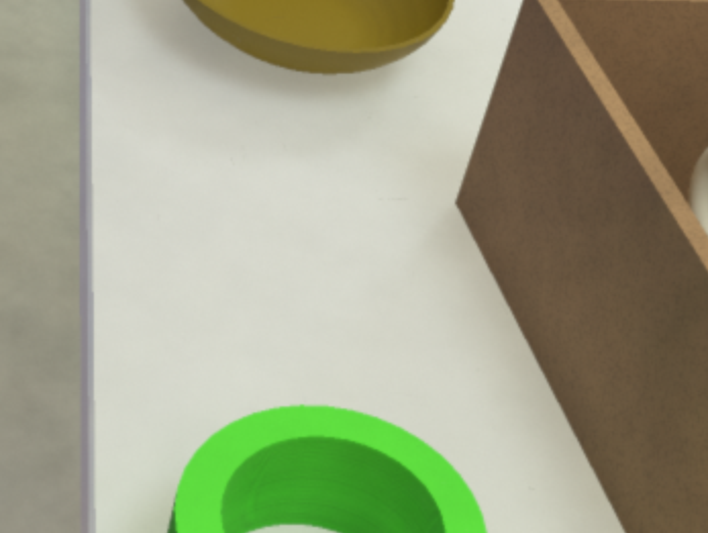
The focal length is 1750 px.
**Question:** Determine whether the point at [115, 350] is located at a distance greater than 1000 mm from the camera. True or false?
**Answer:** false

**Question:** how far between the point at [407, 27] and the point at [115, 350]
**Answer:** 270 mm

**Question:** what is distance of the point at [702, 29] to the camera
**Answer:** 762 mm

